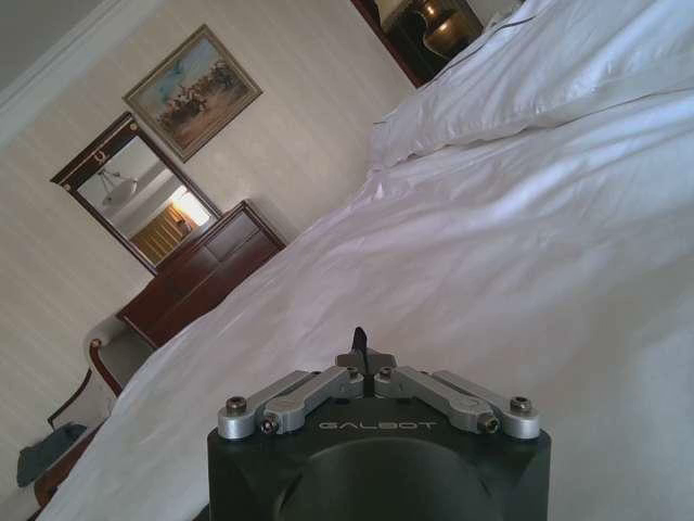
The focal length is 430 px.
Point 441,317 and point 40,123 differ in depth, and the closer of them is point 441,317.
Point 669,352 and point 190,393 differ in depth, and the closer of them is point 669,352.
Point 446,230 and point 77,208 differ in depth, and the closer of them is point 446,230.
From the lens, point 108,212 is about 3070 mm away.
